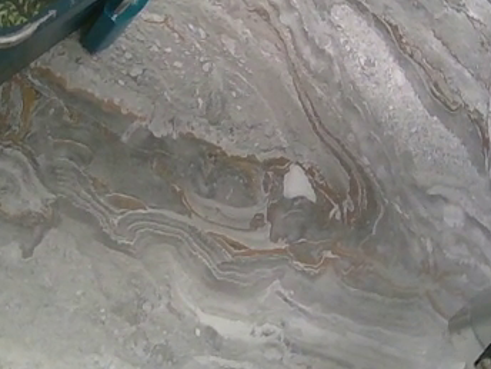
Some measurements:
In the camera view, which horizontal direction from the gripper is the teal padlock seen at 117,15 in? Left
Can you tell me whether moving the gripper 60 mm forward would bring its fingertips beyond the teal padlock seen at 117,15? Nope
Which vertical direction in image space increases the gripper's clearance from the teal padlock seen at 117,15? Down
